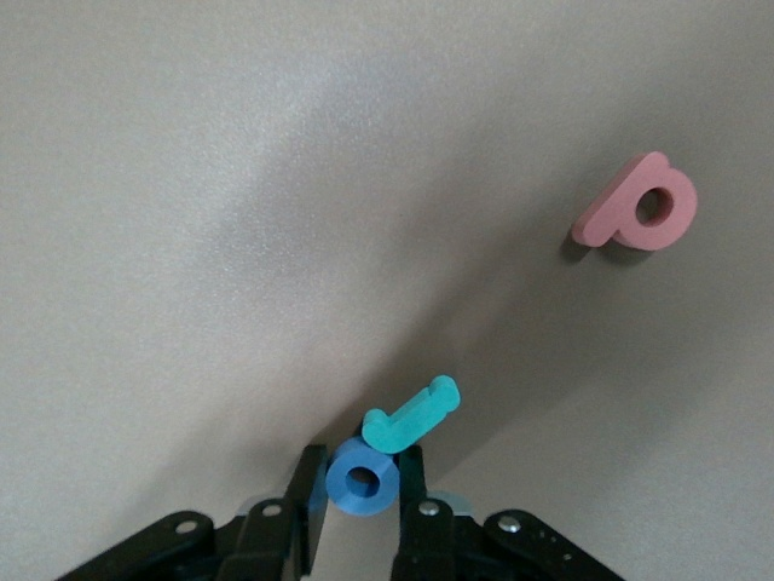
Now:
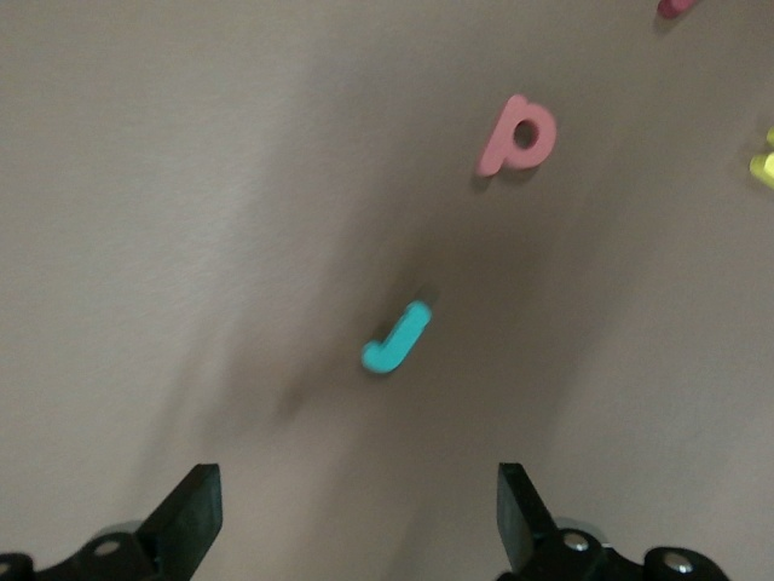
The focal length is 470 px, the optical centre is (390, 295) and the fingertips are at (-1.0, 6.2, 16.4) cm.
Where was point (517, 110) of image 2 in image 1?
[651, 173]
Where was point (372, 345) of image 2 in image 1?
[377, 415]
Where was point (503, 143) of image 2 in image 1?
[621, 210]
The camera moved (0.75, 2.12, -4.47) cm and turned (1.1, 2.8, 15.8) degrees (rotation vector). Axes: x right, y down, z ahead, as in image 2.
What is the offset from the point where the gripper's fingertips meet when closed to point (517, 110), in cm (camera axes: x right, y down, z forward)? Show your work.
In image 1: (651, 173)
Lens distortion: small
Without the rotation = (651, 173) rotated by (-1.1, -2.8, -15.8) degrees = (580, 124)
Shift in x = 580 − 517 = 63 px
Pixels from centre = 580 − 390 = 190 px
Depth = (focal length × move right − pixels from centre × move ahead) / shift = (470 × 0.75 − 190 × (-4.47)) / 63 = (352.5 − (-849.3)) / 63 = 1201.8 / 63 = 19.1 cm
Right of the camera = (x − centre x) × depth / focal length = (517 − 390) × 19.1 / 470 = 5.2 cm
Down from the camera = (y − centre y) × depth / focal length = (110 − 295) × 19.1 / 470 = -7.5 cm
From the fingertips = (right, down, depth) − fingertips = (5.2, -7.5, 19.1) − (-1.0, 6.2, 16.4) = (6.2, -13.7, 2.7) cm
If I closed now, would that point be between the fingertips? no
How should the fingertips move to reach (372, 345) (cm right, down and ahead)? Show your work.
In image 1: (377, 415)
Lens distortion: small
Without the rotation = (377, 415) rotated by (-1.1, -2.8, -15.8) degrees = (389, 427)
Shift in y = 427 − 345 = 82 px
Pixels from centre = 427 − 295 = 132 px
Depth = (focal length × move down − pixels from centre × move ahead) / shift = (470 × 2.12 − 132 × (-4.47)) / 82 = (996.4 − (-590.04)) / 82 = 1586.44 / 82 = 19.3 cm
Right of the camera = (x − centre x) × depth / focal length = (372 − 390) × 19.3 / 470 = -0.7 cm
Down from the camera = (y − centre y) × depth / focal length = (345 − 295) × 19.3 / 470 = 2.1 cm
From the fingertips = (right, down, depth) − fingertips = (-0.7, 2.1, 19.3) − (-1.0, 6.2, 16.4) = (0.3, -4.1, 2.9) cm
If I closed now, would that point be between the fingertips? no
